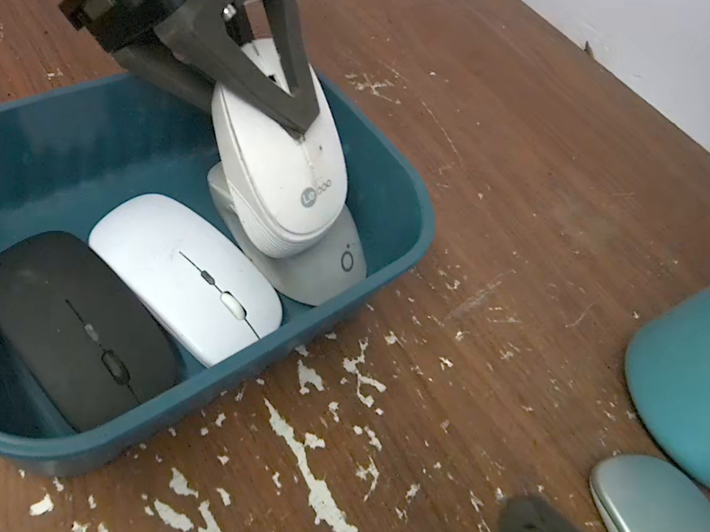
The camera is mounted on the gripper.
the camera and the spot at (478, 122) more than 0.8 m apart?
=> No
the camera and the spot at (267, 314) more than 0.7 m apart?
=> No
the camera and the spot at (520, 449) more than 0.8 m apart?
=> No
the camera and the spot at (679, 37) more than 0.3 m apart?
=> Yes
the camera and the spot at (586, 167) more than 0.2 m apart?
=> Yes
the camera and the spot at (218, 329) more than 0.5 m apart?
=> No
